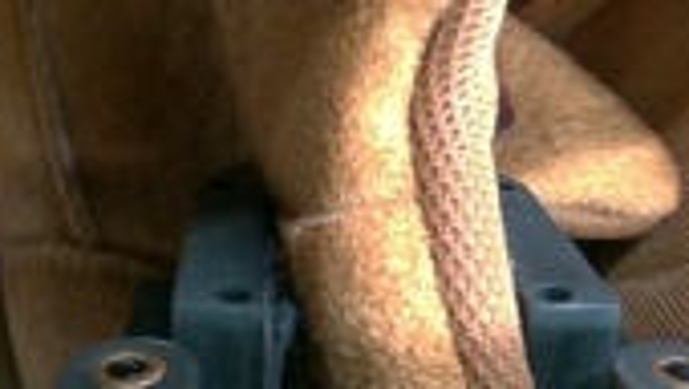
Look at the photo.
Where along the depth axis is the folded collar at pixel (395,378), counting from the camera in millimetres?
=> approximately 80 millimetres
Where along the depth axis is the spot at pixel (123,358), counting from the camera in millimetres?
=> approximately 74 millimetres
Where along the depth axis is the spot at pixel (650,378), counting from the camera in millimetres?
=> approximately 75 millimetres
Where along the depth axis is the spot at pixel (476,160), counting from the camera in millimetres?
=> approximately 81 millimetres
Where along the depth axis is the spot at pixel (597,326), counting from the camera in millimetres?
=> approximately 81 millimetres
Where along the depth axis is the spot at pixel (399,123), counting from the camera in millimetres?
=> approximately 81 millimetres
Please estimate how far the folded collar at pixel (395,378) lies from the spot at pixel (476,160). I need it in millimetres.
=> approximately 21 millimetres
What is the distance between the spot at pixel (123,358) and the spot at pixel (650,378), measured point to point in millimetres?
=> approximately 44 millimetres
